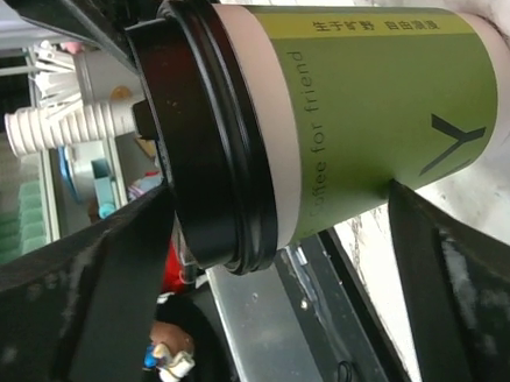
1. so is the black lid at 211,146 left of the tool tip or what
yes
